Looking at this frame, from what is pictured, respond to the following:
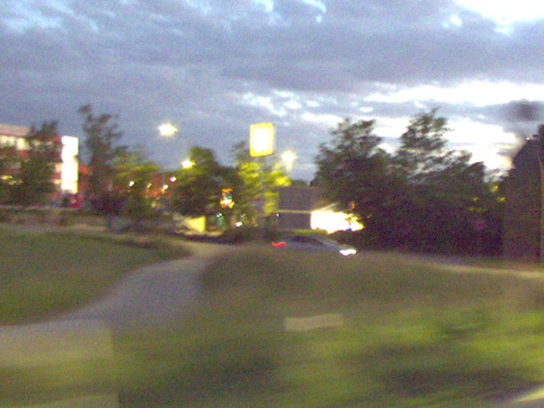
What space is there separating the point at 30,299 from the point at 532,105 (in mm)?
11931

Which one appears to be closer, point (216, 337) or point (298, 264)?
point (216, 337)

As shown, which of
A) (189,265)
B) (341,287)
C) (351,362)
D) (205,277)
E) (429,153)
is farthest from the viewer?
(429,153)

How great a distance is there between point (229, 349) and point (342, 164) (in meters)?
53.4

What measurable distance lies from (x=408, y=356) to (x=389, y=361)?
1.01ft

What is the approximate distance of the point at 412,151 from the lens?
66.1 m

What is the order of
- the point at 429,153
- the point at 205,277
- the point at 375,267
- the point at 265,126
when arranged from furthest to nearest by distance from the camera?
the point at 429,153, the point at 265,126, the point at 205,277, the point at 375,267

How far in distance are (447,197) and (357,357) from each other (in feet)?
182

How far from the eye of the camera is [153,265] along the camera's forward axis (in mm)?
33656

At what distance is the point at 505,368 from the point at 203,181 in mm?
51142

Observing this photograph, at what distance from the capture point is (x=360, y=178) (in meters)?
60.0

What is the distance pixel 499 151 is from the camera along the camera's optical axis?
31.0 ft

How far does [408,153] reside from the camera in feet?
212

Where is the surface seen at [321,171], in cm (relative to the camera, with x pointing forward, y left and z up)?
(6232, -442, 272)

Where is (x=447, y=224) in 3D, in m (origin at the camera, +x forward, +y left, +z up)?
(64.63, -16.13, -1.78)

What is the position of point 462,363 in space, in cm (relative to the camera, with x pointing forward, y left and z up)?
(808, -222, -179)

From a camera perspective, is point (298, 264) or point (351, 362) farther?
point (298, 264)

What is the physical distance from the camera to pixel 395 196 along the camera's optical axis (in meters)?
59.6

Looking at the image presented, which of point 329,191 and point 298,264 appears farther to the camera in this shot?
point 329,191

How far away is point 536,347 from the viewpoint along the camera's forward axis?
911 centimetres

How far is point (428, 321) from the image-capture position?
11611mm

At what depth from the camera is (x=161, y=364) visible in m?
7.65

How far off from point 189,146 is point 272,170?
598 inches
